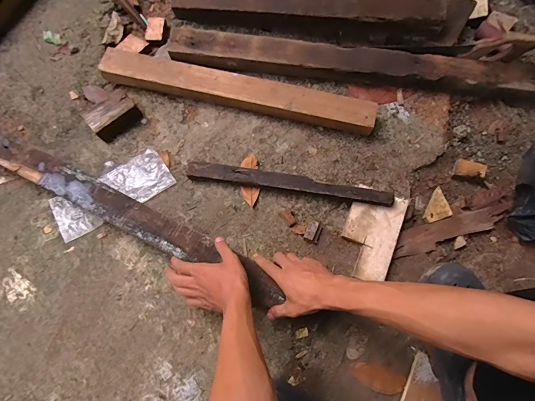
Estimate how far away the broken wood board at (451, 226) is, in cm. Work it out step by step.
Edges: (396, 246), (508, 210)
True span ≈ 23.4 cm
Span in the image = sqrt((508 - 396)^2 + (246 - 210)^2) = 118 px
Focal length ≈ 320 px
Distance = focal length * true span / span in the image = 320 * 23.4 / 118 = 63.5 cm
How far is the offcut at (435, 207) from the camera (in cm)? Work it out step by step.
Edges: (436, 187), (450, 216)
True span ≈ 6.5 cm
Span in the image = sqrt((450 - 436)^2 + (216 - 187)^2) = 32 px
Distance = focal length * true span / span in the image = 320 * 6.5 / 32 = 65.0 cm
